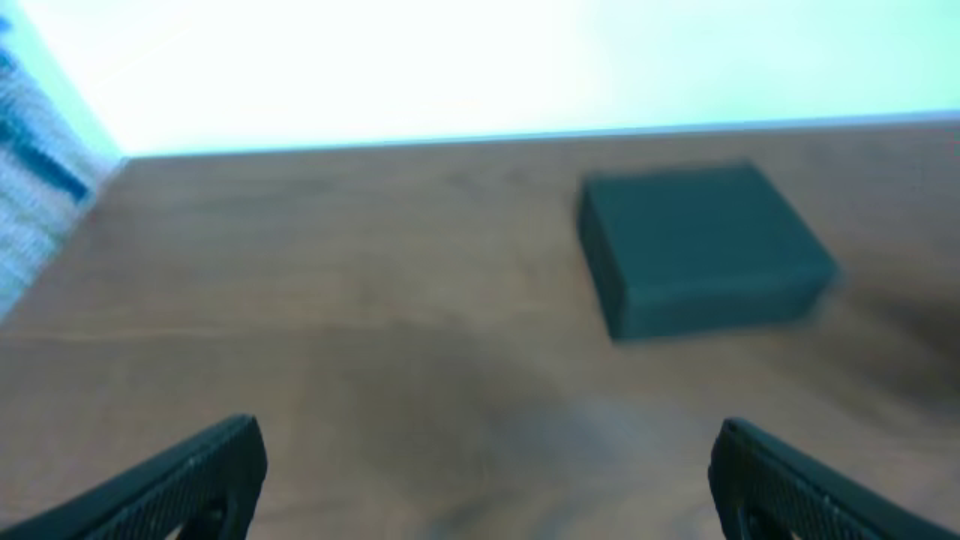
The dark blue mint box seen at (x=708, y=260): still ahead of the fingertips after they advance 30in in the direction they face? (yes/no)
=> no
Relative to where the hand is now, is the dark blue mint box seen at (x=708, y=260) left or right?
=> right
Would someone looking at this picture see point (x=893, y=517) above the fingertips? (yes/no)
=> no
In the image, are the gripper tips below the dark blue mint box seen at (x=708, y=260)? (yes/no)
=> yes
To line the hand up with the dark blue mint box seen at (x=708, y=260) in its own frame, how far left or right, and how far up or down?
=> 8.4in to the right, 4.8in down
